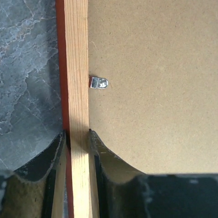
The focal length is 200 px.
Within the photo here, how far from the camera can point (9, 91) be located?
0.121 m

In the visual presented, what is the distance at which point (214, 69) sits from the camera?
20.5cm

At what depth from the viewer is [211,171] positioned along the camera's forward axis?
0.272 meters

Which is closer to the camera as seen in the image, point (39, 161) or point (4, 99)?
point (39, 161)

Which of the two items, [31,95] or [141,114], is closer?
[31,95]

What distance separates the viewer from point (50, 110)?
0.460 ft

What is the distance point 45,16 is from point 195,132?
0.191 m

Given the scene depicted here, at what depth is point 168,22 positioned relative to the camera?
0.535ft

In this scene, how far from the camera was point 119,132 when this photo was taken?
0.585 ft

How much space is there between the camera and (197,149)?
24.1cm

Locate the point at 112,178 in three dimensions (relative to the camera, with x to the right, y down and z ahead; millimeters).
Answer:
(1, 22, 63)

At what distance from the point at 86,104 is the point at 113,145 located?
0.207ft

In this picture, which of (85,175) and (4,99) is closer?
(4,99)

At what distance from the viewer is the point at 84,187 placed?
0.514 ft

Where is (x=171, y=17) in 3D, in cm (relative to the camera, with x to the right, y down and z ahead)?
(4.9, -7.2, 16.3)

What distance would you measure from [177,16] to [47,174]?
15.7 centimetres

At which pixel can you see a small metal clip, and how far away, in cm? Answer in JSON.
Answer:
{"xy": [98, 82], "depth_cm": 14.7}

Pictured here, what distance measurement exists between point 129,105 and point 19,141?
95mm
